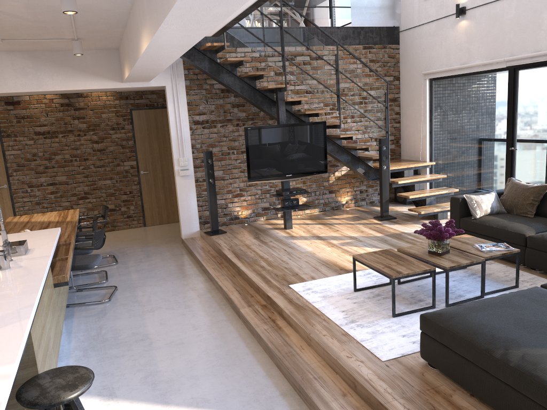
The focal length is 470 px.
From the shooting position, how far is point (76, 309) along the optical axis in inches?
195

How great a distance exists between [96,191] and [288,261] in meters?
4.49

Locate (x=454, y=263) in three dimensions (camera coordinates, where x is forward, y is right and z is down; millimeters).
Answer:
(3876, 1484, 419)

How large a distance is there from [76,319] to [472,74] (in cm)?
591

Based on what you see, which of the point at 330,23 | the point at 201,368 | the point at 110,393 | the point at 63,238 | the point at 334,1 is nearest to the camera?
the point at 110,393

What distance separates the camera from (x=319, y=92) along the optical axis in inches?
258

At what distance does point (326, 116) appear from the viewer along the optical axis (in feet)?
25.2

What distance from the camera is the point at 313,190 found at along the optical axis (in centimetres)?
783

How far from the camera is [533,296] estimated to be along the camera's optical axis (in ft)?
10.2

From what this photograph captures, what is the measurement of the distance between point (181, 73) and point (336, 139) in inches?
97.8

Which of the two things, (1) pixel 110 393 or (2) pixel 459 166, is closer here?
(1) pixel 110 393

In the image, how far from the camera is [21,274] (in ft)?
10.5

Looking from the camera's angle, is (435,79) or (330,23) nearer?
(435,79)

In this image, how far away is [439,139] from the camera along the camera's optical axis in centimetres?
743

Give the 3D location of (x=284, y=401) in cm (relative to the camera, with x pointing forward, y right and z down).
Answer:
(311, 7, 124)

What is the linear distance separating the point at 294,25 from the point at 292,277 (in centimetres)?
344

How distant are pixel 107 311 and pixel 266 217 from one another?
10.9ft

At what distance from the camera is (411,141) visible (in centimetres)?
801

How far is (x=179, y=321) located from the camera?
447 centimetres

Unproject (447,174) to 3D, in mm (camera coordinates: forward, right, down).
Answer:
(7384, 2710, -584)

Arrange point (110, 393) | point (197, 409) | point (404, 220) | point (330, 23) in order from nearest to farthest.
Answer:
point (197, 409) → point (110, 393) → point (404, 220) → point (330, 23)

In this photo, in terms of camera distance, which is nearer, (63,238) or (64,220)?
(63,238)

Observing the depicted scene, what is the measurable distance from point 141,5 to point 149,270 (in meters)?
3.46
